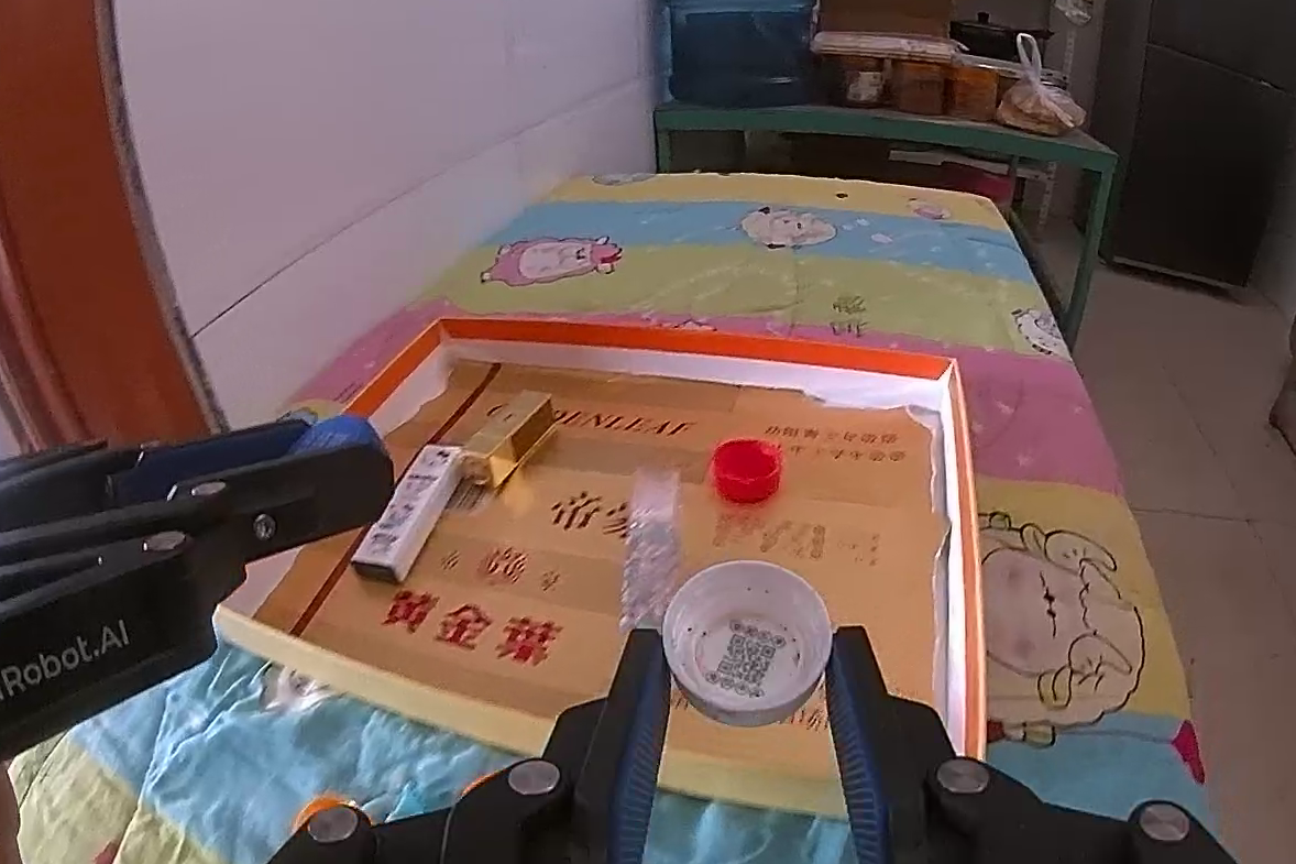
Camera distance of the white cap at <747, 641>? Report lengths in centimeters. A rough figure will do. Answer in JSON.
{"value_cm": 12}
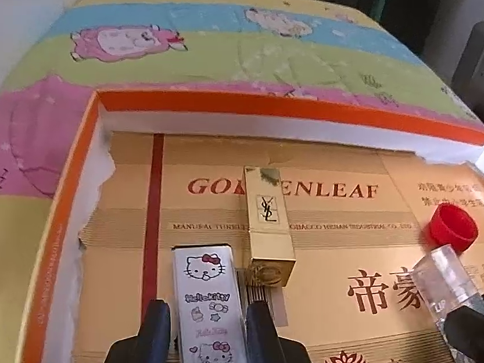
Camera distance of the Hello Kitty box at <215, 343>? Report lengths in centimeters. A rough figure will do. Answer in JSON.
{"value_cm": 12}
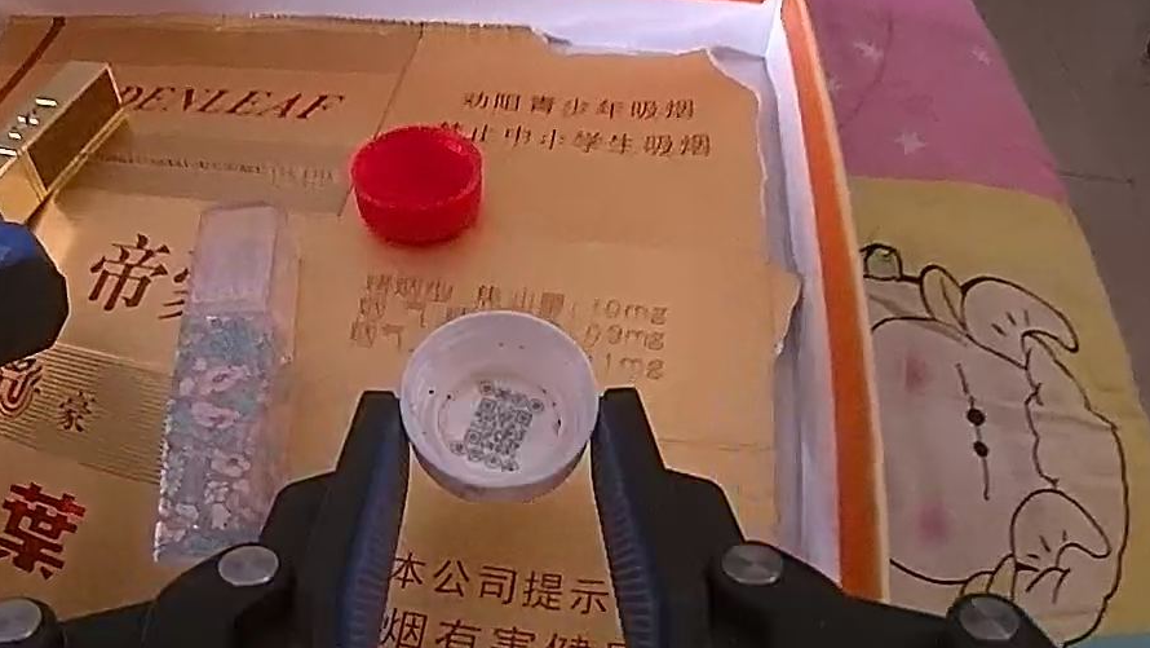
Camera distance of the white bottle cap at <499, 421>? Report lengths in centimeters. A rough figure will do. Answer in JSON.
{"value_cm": 12}
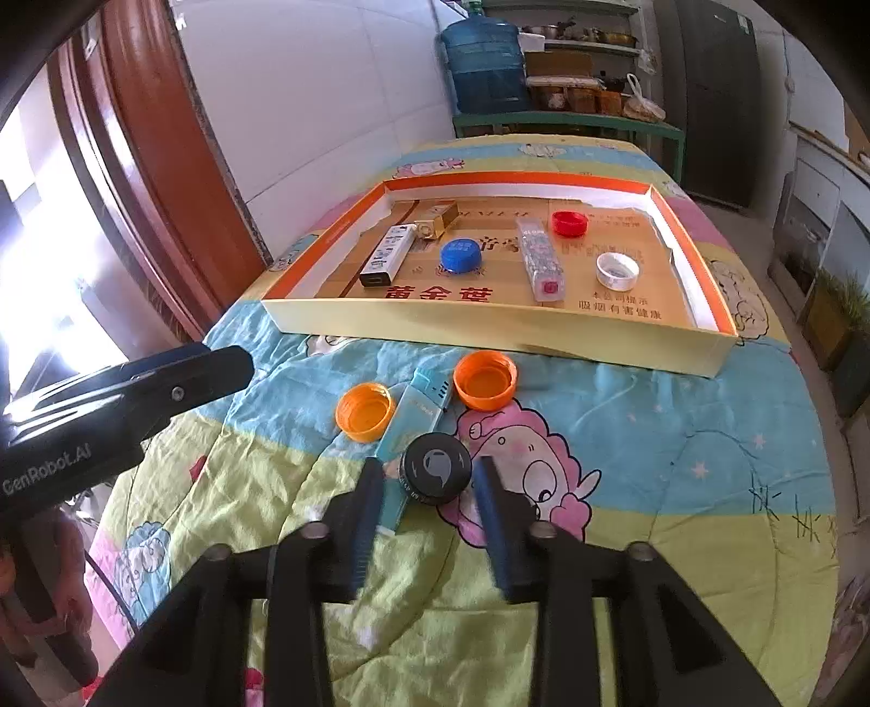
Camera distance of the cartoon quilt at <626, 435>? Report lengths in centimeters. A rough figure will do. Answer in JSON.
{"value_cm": 13}
